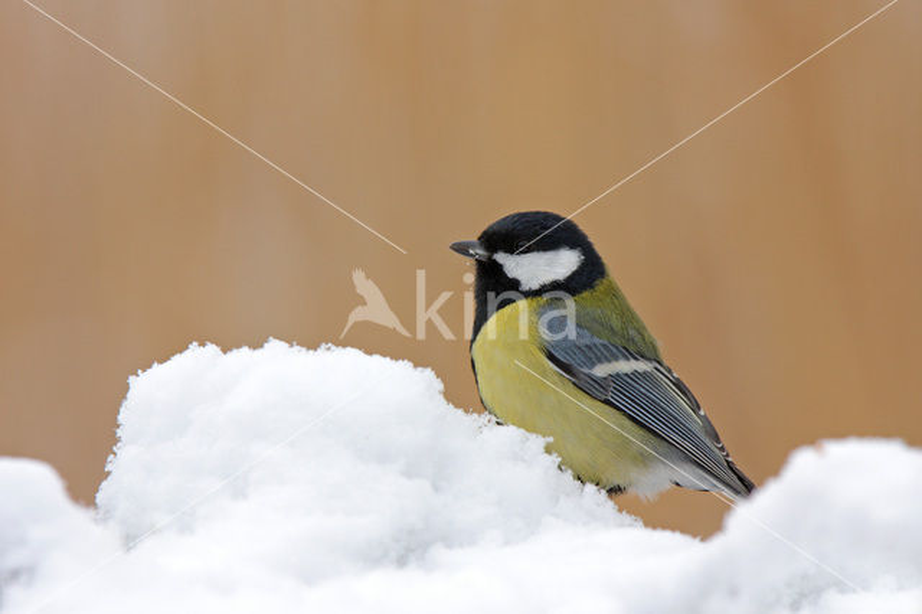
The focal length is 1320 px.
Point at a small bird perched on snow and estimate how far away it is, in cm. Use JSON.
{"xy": [584, 365], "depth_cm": 35.2}
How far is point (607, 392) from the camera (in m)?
0.348
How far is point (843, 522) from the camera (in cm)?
19.5
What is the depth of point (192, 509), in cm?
20.9
